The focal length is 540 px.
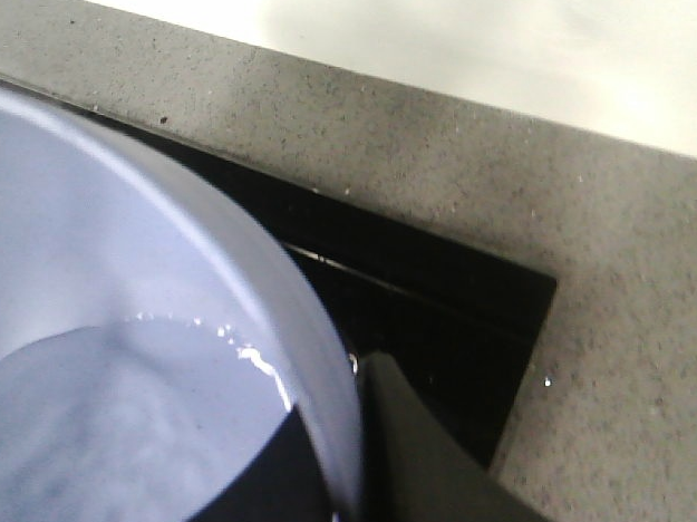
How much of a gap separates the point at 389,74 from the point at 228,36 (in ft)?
0.520

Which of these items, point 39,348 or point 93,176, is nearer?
point 93,176

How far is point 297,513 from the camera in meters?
0.064

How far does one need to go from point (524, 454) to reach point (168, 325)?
24.9cm

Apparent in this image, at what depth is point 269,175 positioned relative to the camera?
420 millimetres

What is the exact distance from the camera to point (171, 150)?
1.499 feet

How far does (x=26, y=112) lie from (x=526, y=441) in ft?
0.996

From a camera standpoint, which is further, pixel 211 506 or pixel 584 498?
pixel 584 498

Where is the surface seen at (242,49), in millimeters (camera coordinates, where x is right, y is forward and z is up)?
(-92, 475, 184)

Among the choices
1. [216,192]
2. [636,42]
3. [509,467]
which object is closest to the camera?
[216,192]

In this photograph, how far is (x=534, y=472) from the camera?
0.315 m

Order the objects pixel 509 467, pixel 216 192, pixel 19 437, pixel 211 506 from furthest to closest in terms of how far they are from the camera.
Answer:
pixel 509 467, pixel 19 437, pixel 216 192, pixel 211 506

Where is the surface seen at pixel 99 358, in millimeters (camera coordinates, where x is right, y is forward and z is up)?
(-66, 148, -26)

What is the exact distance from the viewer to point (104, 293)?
5.72 inches

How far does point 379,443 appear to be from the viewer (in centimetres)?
8.7

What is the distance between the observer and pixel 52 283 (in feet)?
0.477

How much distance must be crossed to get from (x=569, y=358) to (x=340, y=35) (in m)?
0.270

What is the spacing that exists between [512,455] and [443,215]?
0.519 feet

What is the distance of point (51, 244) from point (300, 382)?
0.084 meters

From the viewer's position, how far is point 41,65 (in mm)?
532

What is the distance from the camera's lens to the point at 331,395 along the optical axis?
9.6 centimetres

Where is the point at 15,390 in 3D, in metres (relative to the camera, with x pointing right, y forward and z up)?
(-0.089, 0.149, -0.035)

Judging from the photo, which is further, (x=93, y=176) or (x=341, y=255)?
(x=341, y=255)
